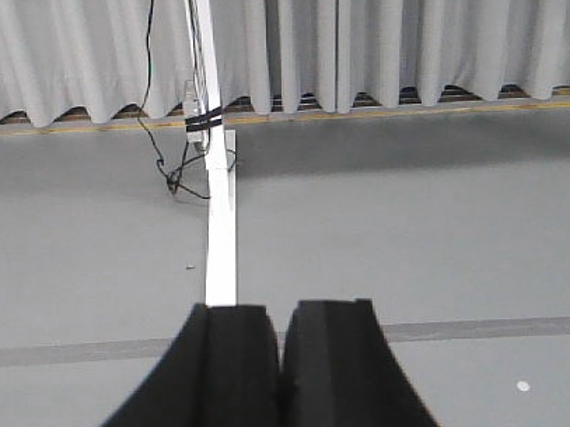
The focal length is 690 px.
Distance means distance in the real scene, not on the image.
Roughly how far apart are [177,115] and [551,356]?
1163 millimetres

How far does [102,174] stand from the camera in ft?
5.691

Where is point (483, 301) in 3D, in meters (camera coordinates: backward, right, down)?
(-1.354, 0.386, 0.171)

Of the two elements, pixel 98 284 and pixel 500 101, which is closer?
pixel 98 284

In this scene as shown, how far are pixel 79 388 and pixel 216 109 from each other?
0.584 meters

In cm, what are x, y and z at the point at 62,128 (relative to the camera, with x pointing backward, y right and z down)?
(-191.2, -62.1, -23.9)

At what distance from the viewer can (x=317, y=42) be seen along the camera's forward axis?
1.807 metres

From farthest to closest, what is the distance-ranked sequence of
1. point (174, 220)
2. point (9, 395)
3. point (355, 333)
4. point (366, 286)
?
point (174, 220)
point (366, 286)
point (9, 395)
point (355, 333)

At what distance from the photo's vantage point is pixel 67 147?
6.056 feet

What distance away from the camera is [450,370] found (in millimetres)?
1228

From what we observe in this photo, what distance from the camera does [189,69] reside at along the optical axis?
1.856 m

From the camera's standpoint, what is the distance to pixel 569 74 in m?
1.923

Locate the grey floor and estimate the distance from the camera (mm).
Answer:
(479, 233), 1516 mm

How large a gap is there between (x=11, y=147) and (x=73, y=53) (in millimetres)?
309

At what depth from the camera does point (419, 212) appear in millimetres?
1579

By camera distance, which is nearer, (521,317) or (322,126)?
(521,317)

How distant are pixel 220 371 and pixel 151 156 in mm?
1729

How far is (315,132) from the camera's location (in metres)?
1.874
